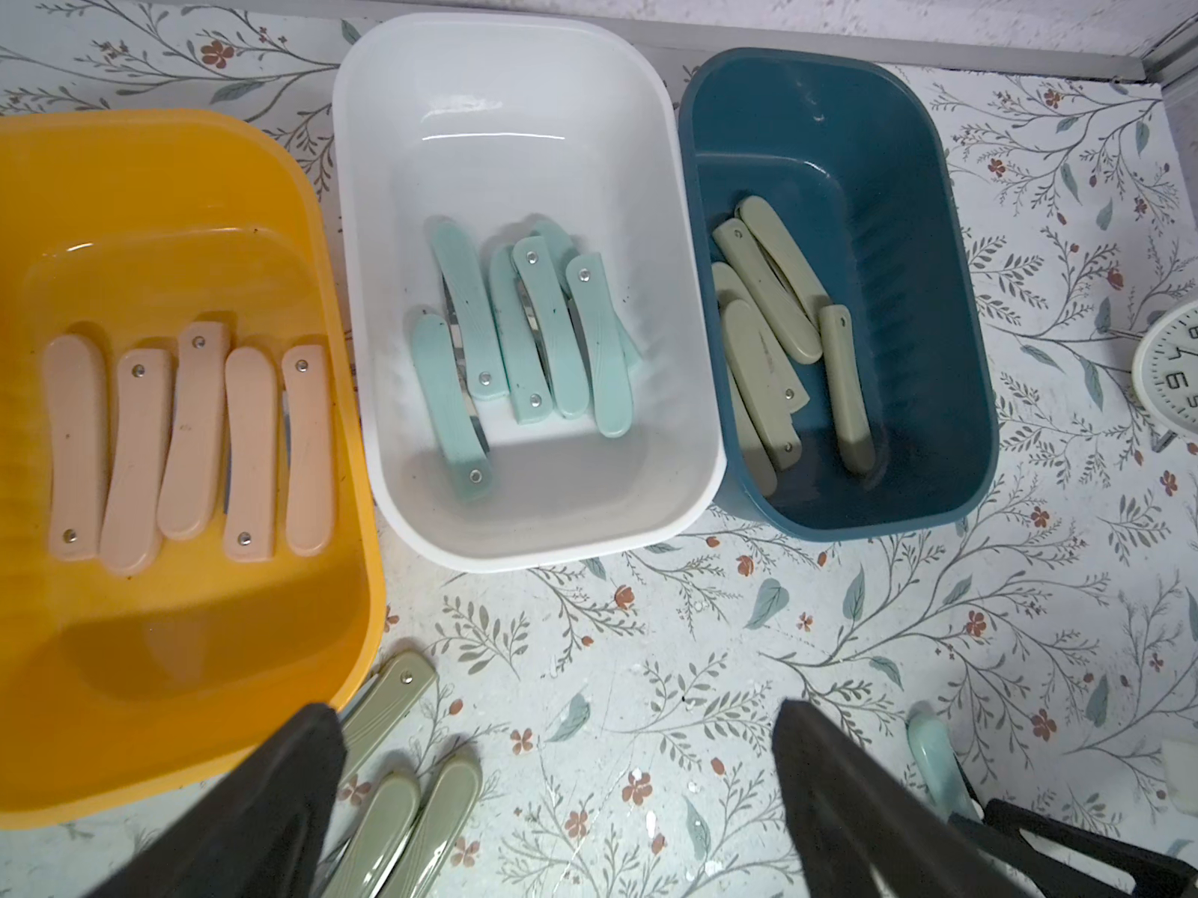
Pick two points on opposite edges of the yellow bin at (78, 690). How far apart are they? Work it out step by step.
True size: about 25.0 cm
Edge pixels: (135, 111), (135, 798)
Size in the image = 798 - 111 = 687 px
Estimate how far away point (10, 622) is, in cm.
21.5
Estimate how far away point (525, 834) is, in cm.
25.4
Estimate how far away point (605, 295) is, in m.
0.278
